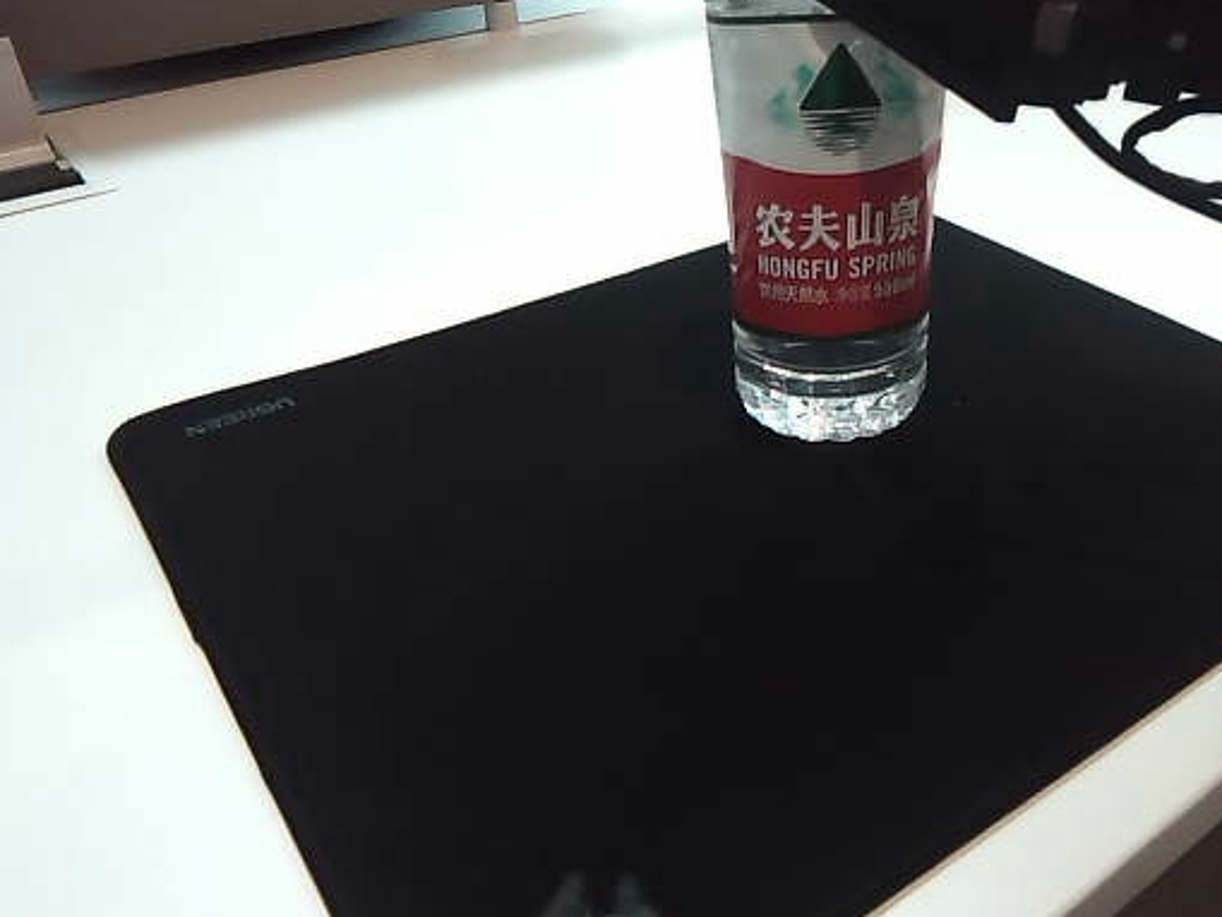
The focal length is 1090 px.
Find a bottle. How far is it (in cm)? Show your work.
Position in the image: (829, 116)
Opposite edges: (726, 178), (934, 161)
Span in pixels = sqrt((934 - 726)**2 + (178 - 161)**2) = 209 px
Real span ~ 5.8 cm
Depth = focal length * real span / span in pixels = 1090 * 5.8 / 209 = 30.2 cm
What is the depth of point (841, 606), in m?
0.298
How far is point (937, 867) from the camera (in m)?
0.236
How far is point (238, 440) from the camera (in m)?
0.363
